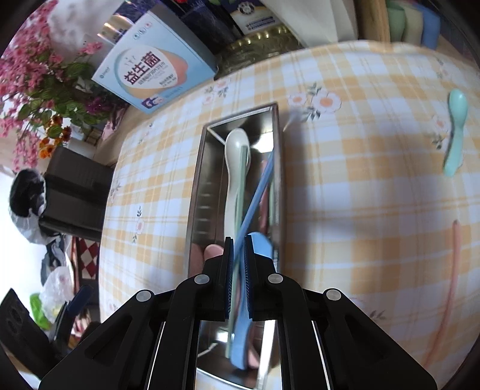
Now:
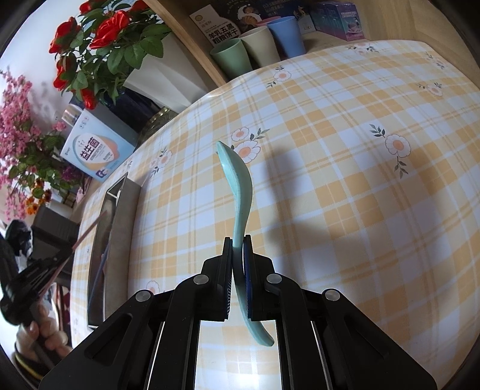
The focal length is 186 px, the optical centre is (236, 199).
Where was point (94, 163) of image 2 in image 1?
[142, 88]
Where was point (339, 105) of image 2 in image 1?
out of view
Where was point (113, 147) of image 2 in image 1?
[180, 68]
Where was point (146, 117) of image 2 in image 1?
[227, 40]
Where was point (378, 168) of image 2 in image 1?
out of view
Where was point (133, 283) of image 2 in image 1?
hidden
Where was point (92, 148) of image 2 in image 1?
[146, 67]
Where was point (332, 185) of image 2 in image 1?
out of view
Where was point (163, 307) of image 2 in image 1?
on the gripper
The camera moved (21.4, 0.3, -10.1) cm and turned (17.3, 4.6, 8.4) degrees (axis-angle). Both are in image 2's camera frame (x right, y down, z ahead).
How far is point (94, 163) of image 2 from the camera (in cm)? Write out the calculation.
Same point in image 1: (142, 88)
Lens distortion: too large to triangulate
Estimated depth ≈ 53.2 cm
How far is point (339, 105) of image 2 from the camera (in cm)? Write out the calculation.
Same point in image 1: out of view, so can't triangulate
Estimated depth ≈ 18.2 cm
